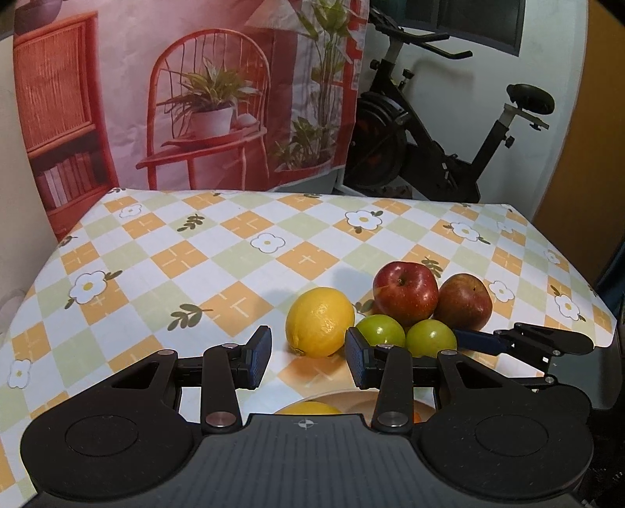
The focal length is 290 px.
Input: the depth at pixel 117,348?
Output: Approx. 22.7 cm.
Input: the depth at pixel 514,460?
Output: Approx. 3.7 cm.
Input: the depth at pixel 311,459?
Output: Approx. 4.9 cm.
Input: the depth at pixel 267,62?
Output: Approx. 75.6 cm.
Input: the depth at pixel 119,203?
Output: Approx. 42.9 cm.
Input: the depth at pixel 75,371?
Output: Approx. 19.7 cm.
